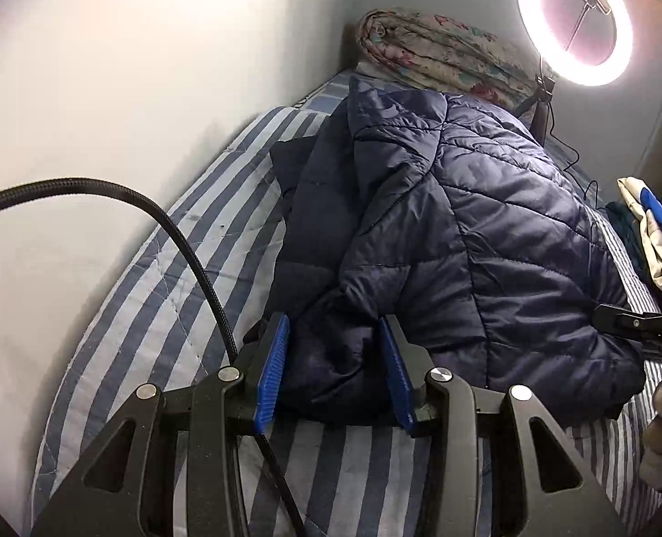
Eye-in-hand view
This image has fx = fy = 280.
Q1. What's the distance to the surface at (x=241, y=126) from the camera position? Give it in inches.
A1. About 12.1 inches.

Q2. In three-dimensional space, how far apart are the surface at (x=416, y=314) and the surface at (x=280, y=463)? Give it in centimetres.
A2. About 10.4 centimetres.

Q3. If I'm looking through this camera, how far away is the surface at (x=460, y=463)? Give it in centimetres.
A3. About 4.4 centimetres.

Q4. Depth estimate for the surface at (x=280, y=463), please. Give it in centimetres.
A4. About 9.6 centimetres.

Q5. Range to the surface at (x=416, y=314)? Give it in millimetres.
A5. About 148 millimetres.

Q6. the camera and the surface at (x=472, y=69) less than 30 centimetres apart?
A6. No.

